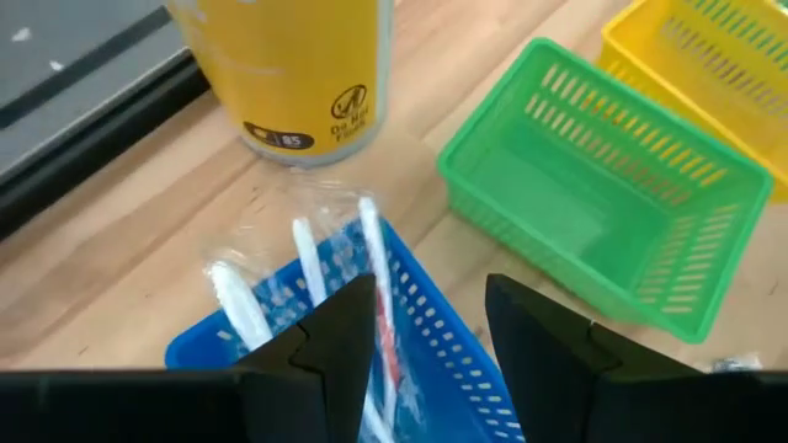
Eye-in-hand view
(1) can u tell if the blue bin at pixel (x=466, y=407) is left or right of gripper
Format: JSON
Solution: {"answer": "right"}
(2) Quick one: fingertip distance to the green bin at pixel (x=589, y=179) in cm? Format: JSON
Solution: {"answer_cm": 20.4}
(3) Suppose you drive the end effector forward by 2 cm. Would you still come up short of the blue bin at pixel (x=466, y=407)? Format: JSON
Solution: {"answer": true}
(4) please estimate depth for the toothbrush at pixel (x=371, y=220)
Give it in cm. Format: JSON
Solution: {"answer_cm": 17.9}
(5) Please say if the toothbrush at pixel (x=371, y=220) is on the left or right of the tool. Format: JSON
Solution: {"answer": "left"}
